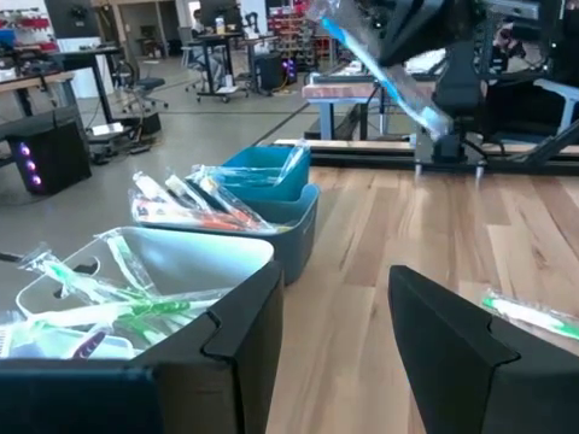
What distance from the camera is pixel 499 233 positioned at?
1.666ft

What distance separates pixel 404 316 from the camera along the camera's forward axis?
0.300 feet

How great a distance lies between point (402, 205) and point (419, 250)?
0.435 ft

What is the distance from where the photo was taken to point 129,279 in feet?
1.269

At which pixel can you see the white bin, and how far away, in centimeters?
(175, 261), 42.5 centimeters

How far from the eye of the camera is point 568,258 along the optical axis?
1.459ft

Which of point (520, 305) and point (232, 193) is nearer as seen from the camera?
point (520, 305)

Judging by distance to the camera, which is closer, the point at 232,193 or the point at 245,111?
the point at 232,193

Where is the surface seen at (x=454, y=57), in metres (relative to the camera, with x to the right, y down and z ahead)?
(0.270, -0.262, 0.630)

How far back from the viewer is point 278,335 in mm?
93

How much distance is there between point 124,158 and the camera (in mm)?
3849

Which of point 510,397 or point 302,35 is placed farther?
point 302,35

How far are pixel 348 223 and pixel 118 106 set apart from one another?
487.1 cm

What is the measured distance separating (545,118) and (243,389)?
1902mm

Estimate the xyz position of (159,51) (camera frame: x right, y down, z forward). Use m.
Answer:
(-1.694, -2.172, 5.171)

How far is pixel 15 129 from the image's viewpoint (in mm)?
3128

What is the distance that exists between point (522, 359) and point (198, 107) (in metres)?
5.626

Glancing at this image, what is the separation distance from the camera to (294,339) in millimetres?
370
